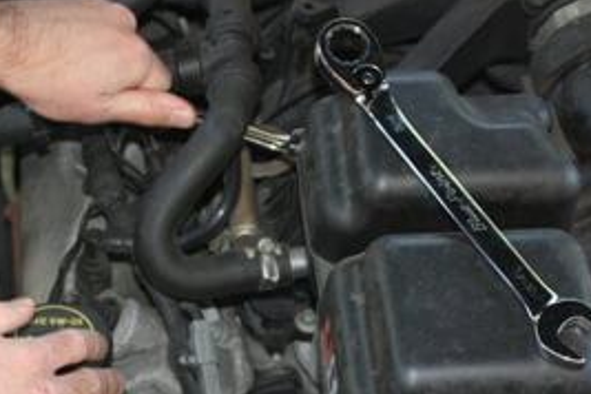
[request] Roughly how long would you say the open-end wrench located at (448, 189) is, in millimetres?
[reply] 222 mm.
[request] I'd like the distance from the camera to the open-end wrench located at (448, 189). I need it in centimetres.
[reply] I'd estimate 102.6 cm.
